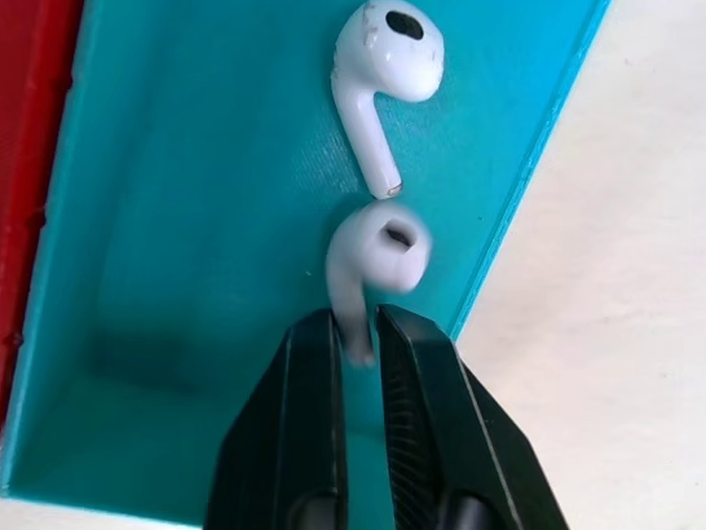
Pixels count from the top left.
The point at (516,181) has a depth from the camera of 115mm.
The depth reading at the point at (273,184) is 103mm.
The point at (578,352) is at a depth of 156mm.
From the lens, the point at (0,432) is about 85mm away.
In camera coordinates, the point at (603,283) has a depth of 149mm.
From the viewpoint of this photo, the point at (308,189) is 104mm away.
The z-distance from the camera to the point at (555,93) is 111mm.
